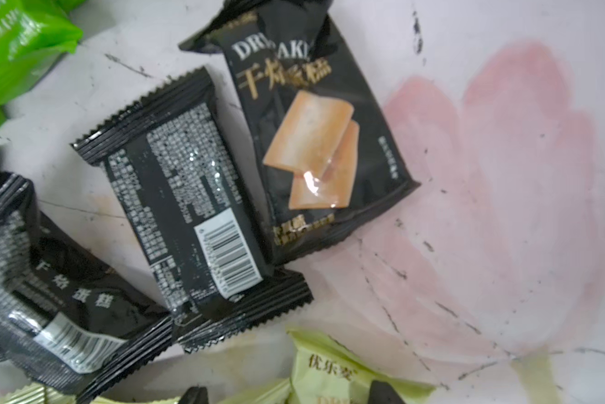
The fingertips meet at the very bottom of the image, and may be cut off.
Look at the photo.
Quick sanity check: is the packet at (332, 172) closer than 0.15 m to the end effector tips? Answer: Yes
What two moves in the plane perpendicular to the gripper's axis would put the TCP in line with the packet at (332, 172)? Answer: 0.014 m to the right, 0.061 m up
